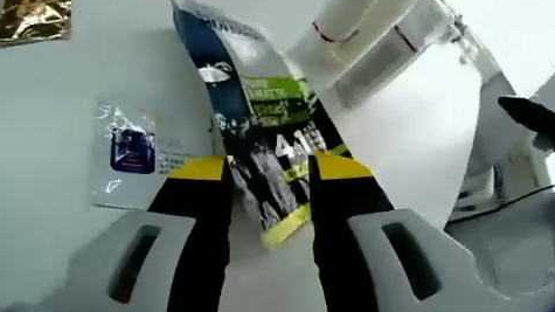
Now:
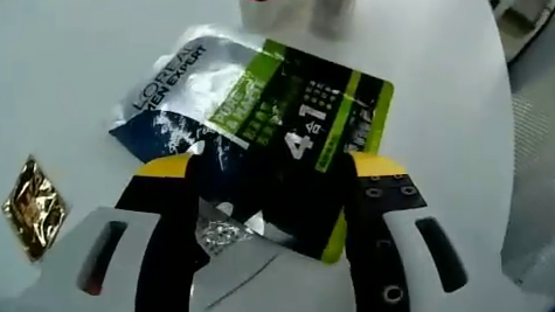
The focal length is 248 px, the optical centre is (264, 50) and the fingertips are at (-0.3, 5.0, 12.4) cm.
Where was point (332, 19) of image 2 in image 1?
[359, 86]
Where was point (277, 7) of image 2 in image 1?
[326, 54]
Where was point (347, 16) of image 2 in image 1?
[367, 96]
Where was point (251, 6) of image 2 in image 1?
[313, 37]
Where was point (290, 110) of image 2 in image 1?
[290, 125]
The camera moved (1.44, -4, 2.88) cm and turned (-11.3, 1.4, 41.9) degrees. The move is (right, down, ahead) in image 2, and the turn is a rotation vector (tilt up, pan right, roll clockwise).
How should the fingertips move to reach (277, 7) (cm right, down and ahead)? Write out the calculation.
Same point in image 1: (326, 54)
Lens distortion: small
Without the rotation = (326, 54) rotated by (11.3, -1.4, -41.9) degrees = (291, -33)
Shift in y = -33 − 7 = -40 px
Pixels from centre = -33 − 50 = -83 px
Depth = (focal length × move down − pixels from centre × move ahead) ÷ shift = (248 × (-4) − (-83) × 2.88) ÷ (-40) = (-992 − (-239.04)) ÷ (-40) = -752.96 ÷ (-40) = 18.8 cm
Right of the camera = (x − centre x) × depth ÷ focal length = (277 − 264) × 18.8 ÷ 248 = 1.0 cm
Down from the camera = (y − centre y) × depth ÷ focal length = (7 − 50) × 18.8 ÷ 248 = -3.3 cm
From the fingertips = (right, down, depth) − fingertips = (1.0, -3.3, 18.8) − (-0.3, 5.0, 12.4) = (1.3, -8.3, 6.4) cm
Between the fingers? no
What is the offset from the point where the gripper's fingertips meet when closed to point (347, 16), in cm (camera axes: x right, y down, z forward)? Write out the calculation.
Same point in image 1: (367, 96)
Lens distortion: small
Without the rotation = (367, 96) rotated by (11.3, -1.4, -41.9) degrees = (349, -28)
Shift in y = -28 − 16 = -44 px
Pixels from centre = -28 − 50 = -78 px
Depth = (focal length × move down − pixels from centre × move ahead) ÷ shift = (248 × (-4) − (-78) × 2.88) ÷ (-44) = (-992 − (-224.64)) ÷ (-44) = -767.36 ÷ (-44) = 17.4 cm
Right of the camera ≈ 6.1 cm
Down from the camera ≈ -2.5 cm
From the fingertips = (right, down, depth) − fingertips = (6.1, -2.5, 17.4) − (-0.3, 5.0, 12.4) = (6.4, -7.5, 5.0) cm
Between the fingers? no
